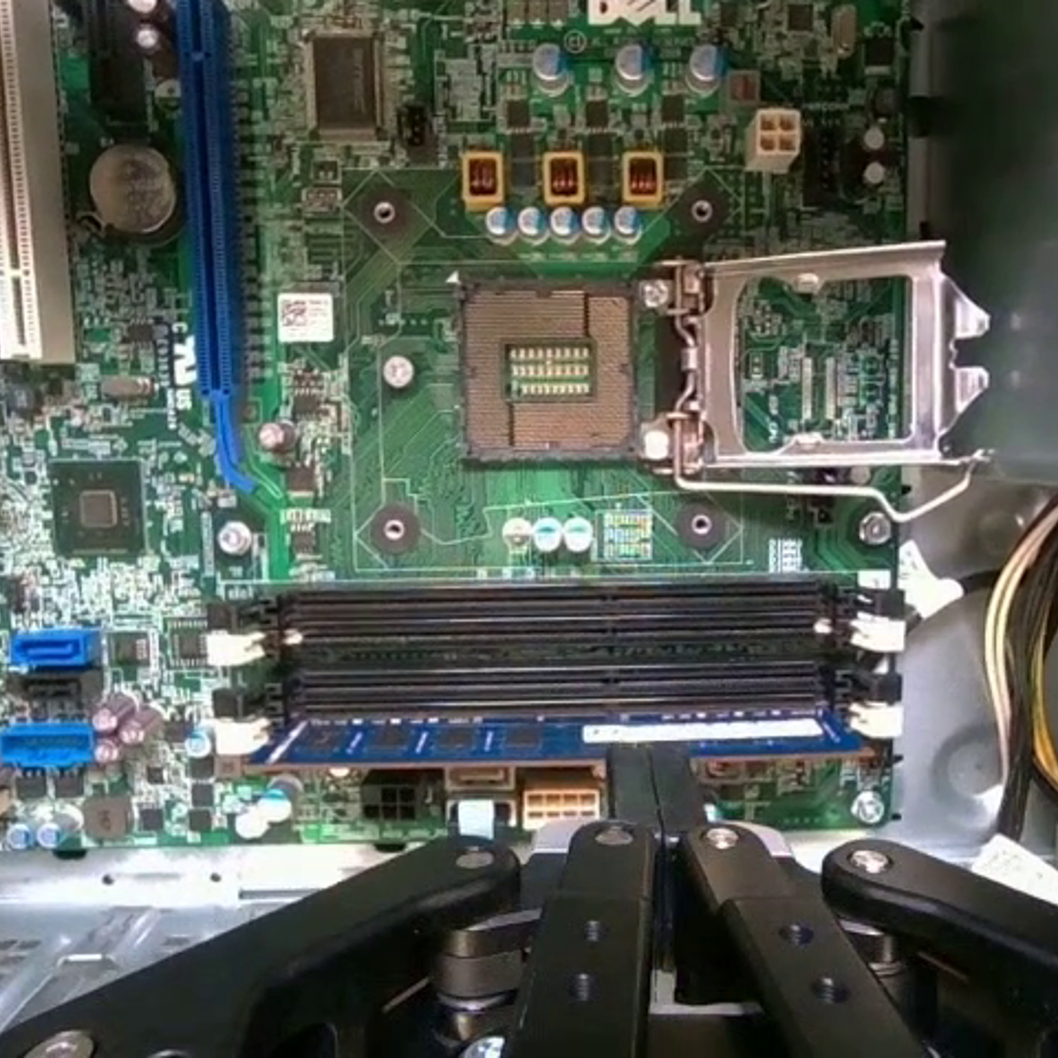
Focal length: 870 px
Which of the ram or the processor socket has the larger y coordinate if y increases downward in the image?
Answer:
The ram
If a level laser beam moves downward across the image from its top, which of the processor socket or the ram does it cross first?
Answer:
The processor socket
